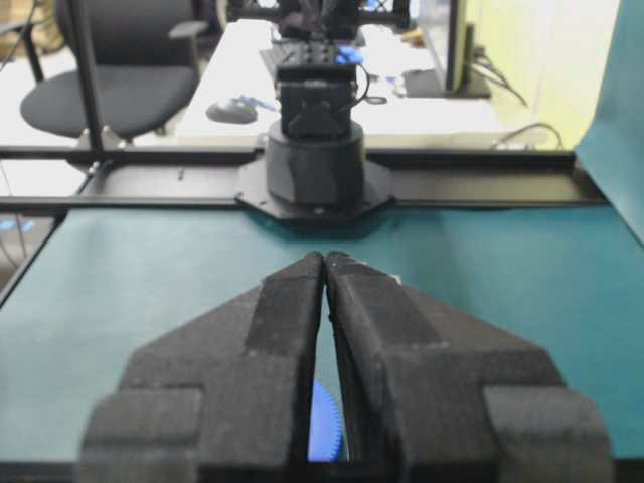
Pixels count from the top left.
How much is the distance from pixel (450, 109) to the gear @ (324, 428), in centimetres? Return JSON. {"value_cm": 87.8}
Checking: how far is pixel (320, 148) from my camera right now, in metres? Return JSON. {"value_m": 0.727}
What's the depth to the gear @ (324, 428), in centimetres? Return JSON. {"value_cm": 43.4}
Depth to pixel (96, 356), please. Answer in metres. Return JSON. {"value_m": 0.575}
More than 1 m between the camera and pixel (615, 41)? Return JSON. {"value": false}
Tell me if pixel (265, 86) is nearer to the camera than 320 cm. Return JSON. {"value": true}
